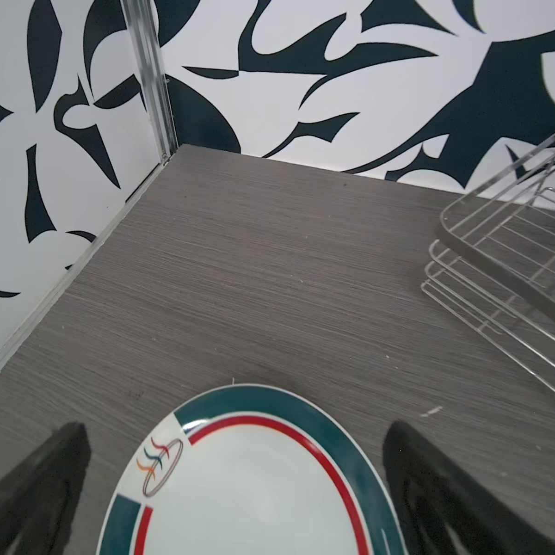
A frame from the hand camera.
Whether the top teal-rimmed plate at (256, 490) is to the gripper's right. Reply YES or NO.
YES.
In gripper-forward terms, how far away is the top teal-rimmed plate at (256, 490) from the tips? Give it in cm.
7.7 cm.
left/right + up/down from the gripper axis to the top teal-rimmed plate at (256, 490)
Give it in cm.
Right 2.0 cm / down 16.1 cm.
